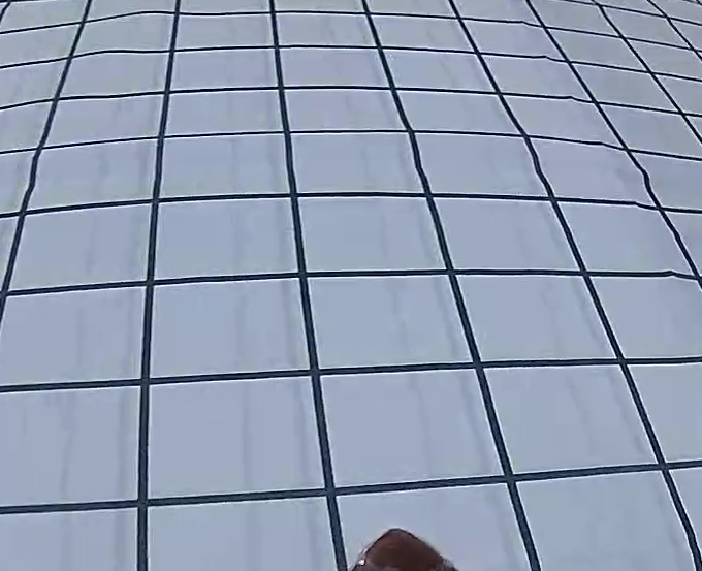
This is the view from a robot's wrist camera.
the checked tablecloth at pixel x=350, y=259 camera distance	9.9 inches
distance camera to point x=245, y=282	9.5 inches
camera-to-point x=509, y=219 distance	10.8 inches
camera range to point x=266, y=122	12.0 inches
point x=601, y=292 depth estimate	10.0 inches
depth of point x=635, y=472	8.0 inches
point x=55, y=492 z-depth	7.2 inches
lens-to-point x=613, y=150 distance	12.5 inches
